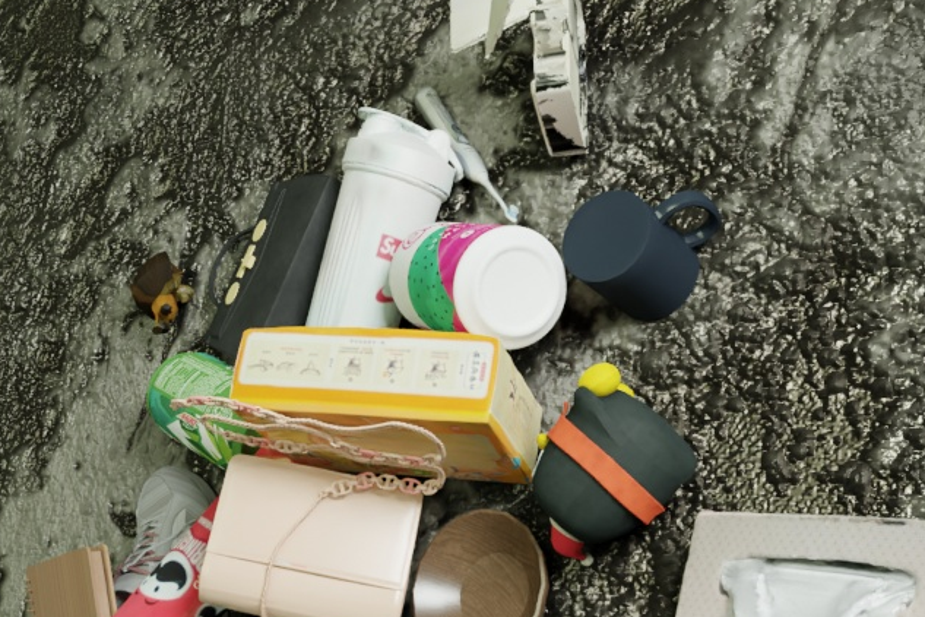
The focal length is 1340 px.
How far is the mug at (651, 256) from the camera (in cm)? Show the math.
Endpoints: (564, 231), (720, 231)
True size: about 11.2 cm
Apparent size = 720 - 564 = 156 px
Depth = focal length * true size / apparent size = 1340 * 11.2 / 156 = 96.2 cm
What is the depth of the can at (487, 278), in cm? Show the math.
Endpoints: (387, 288), (566, 288)
True size: about 13.6 cm
Apparent size = 566 - 387 = 179 px
Depth = focal length * true size / apparent size = 1340 * 13.6 / 179 = 101.8 cm
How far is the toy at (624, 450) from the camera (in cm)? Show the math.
Endpoints: (554, 550), (677, 431)
True size: about 11.7 cm
Apparent size = sqrt((677 - 554)^2 + (550 - 431)^2) = 171 px
Depth = focal length * true size / apparent size = 1340 * 11.7 / 171 = 91.7 cm
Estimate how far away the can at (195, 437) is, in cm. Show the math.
Endpoints: (209, 354), (209, 462)
True size: about 9.5 cm
Apparent size = 462 - 354 = 108 px
Depth = focal length * true size / apparent size = 1340 * 9.5 / 108 = 117.9 cm
